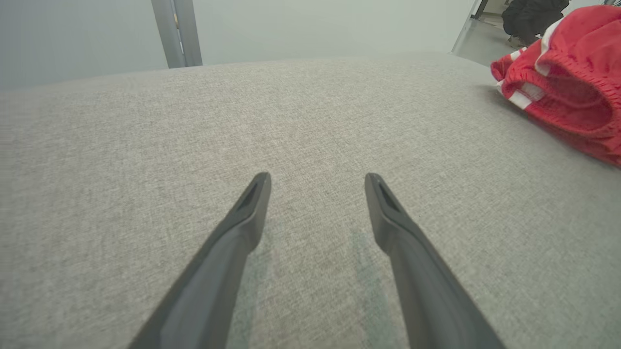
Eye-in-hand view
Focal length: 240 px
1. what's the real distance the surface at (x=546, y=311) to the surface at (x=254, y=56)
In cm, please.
65.5 centimeters
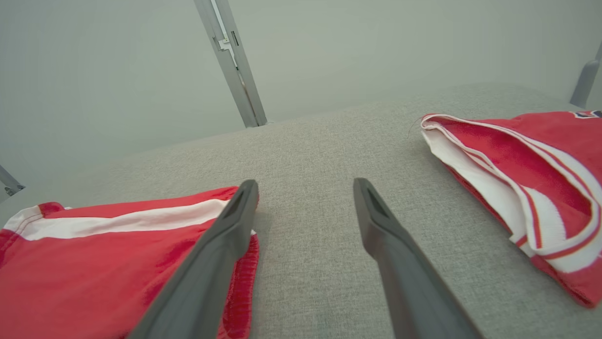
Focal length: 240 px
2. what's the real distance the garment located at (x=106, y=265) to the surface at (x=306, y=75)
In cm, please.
61.5 centimeters
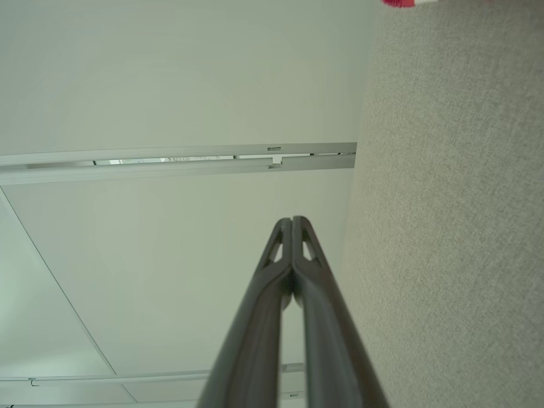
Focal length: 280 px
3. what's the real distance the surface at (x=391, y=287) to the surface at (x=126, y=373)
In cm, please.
137.3 centimeters
